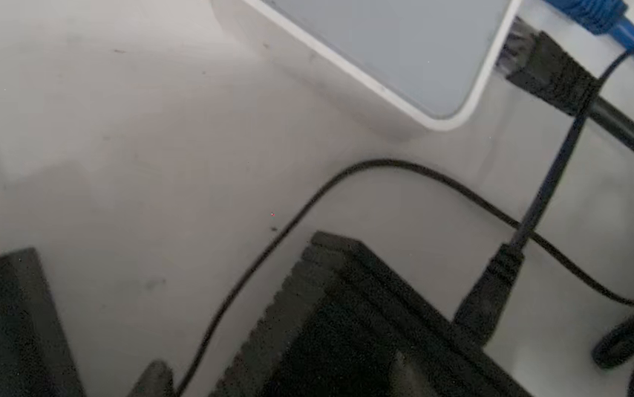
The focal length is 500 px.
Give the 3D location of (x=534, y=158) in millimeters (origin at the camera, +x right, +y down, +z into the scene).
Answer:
(63, -12, 152)

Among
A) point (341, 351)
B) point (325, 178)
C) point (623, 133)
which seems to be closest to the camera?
point (341, 351)

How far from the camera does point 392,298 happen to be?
4.25 inches

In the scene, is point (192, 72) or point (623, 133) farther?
point (623, 133)

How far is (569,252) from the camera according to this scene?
0.154 meters

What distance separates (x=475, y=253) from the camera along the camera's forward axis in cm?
14.5

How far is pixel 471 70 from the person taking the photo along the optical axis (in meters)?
0.122

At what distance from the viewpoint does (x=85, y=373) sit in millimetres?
115

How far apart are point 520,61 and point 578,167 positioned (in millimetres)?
39

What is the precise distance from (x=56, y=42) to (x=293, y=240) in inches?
2.91

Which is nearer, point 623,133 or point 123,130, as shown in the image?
point 123,130

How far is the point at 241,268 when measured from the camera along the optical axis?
12.6 cm

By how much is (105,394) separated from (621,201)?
14.9 cm

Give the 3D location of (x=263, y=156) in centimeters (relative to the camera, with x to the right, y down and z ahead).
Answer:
(-1.4, -1.1, 12.8)

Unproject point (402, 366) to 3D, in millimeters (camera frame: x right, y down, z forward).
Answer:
(15, 27, 99)

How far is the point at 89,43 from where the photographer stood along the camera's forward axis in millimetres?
115

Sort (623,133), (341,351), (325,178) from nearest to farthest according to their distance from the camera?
(341,351)
(325,178)
(623,133)

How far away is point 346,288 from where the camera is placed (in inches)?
4.18

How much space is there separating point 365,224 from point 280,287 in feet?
0.088

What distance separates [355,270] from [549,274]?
72 millimetres

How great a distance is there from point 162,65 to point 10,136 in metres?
0.038

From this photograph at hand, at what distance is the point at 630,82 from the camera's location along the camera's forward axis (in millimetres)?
164

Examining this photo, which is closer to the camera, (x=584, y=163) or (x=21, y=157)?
(x=21, y=157)
